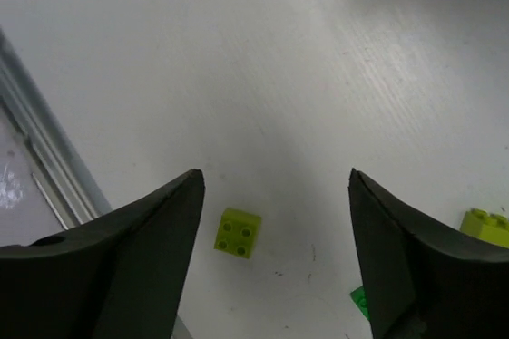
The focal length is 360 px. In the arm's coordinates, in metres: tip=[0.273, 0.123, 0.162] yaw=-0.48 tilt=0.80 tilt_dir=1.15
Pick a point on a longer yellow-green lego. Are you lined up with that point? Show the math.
Longer yellow-green lego: pixel (508, 231)
Where the gripper would land if lowered straight down: (295, 142)
Offset right in the image ≈ 0.161 m
Offset up in the image ≈ -0.063 m
Image right, in the arm's axes = (cos(yaw), sin(yaw)) = (cos(-0.48), sin(-0.48)) = (0.887, -0.462)
Image up, in the arm's axes = (-sin(yaw), cos(yaw)) = (0.462, 0.887)
Move = offset right · image right + offset up · image up = 0.161 · (0.887, -0.462) + (-0.063) · (0.462, 0.887) = (0.114, -0.130) m
Goal = tip + move = (0.273, 0.123) + (0.114, -0.130) = (0.387, -0.007) m
Distance to move = √(0.114² + (-0.130)²) = 0.173 m
Lined up (within 0.02 m)? 0.173 ≥ 0.02, so no
